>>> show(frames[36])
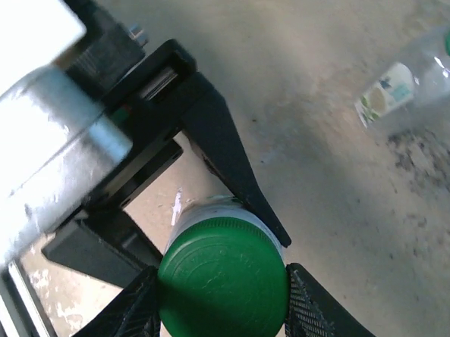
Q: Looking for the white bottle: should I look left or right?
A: right
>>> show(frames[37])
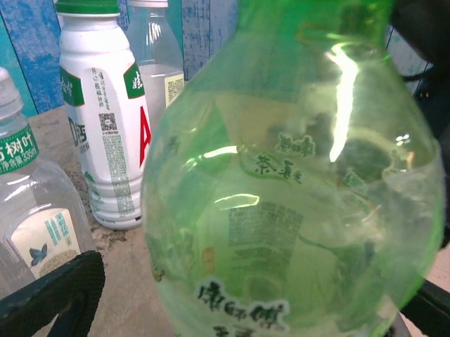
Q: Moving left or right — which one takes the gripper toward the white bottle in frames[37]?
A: left
